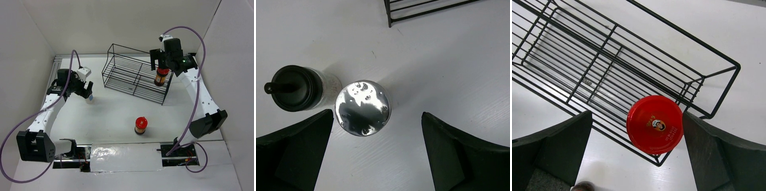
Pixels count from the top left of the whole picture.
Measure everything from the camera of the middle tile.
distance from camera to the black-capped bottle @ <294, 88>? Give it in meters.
0.207 meters
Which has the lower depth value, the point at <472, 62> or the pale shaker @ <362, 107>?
the pale shaker @ <362, 107>
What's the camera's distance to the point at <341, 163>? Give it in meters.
0.320 meters
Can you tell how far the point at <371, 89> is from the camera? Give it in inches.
6.6 inches
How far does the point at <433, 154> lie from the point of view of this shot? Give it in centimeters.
11.6 centimeters
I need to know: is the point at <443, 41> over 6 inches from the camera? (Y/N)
Y
